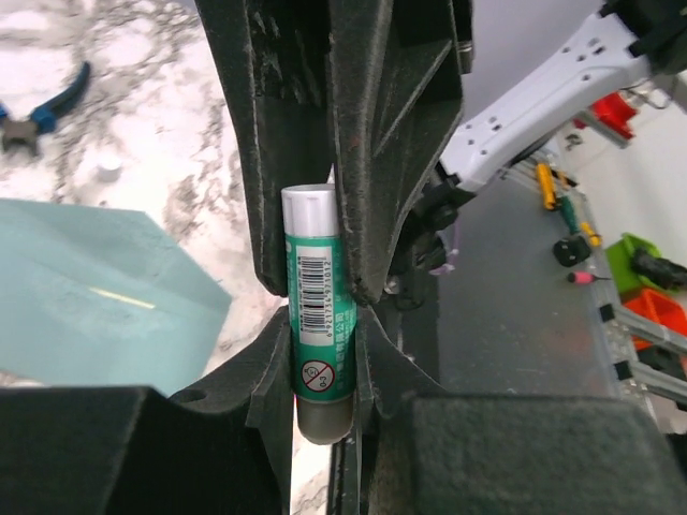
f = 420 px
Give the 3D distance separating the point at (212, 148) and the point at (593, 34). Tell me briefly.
Estimated: 416 millimeters.
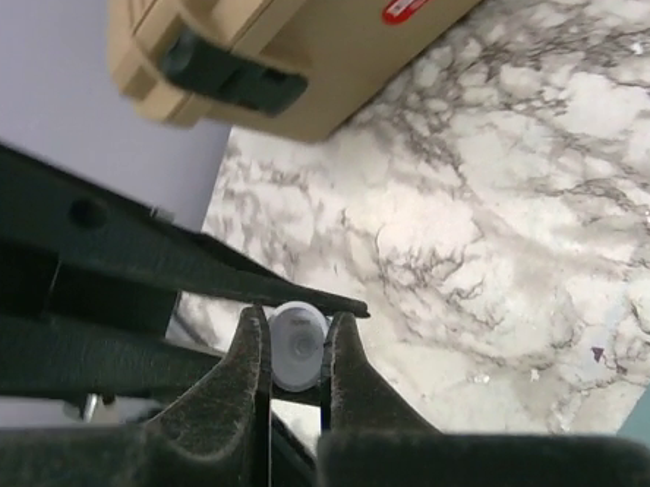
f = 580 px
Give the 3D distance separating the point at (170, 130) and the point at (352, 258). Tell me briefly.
Estimated: 334 millimeters.
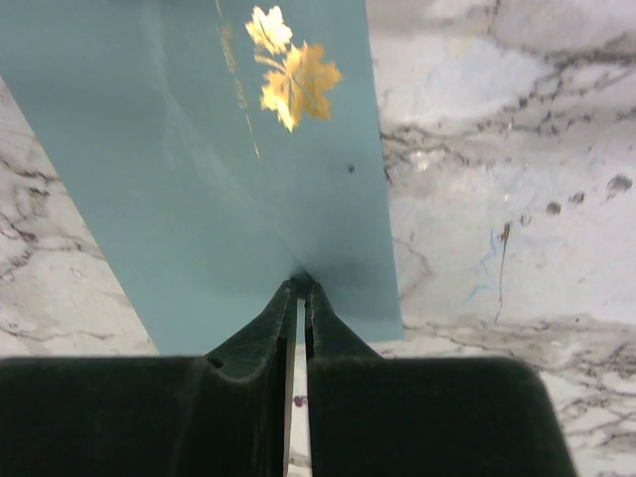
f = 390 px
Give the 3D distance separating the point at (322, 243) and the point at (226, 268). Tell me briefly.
Estimated: 39 millimeters.
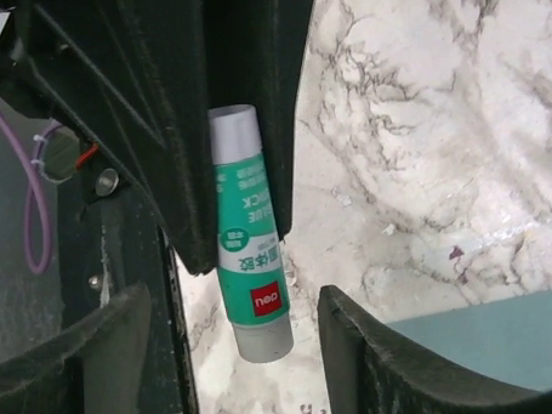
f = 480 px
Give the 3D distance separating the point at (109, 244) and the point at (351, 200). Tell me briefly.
Estimated: 237 millimeters.
